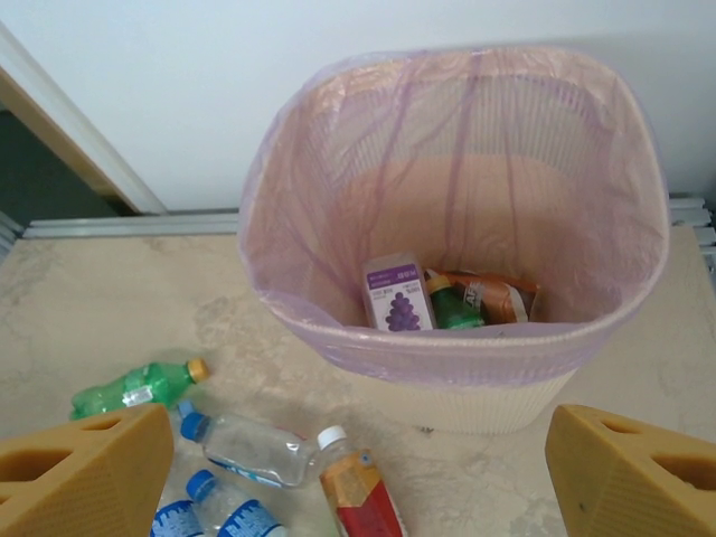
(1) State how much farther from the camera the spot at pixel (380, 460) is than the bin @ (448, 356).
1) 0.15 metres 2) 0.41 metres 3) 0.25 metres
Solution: 3)
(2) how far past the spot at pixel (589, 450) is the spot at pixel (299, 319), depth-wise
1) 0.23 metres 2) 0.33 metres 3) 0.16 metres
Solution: 3)
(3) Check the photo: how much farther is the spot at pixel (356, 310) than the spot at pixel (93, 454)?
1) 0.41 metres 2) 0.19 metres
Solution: 1)
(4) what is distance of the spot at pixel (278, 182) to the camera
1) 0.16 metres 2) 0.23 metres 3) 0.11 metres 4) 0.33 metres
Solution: 4)
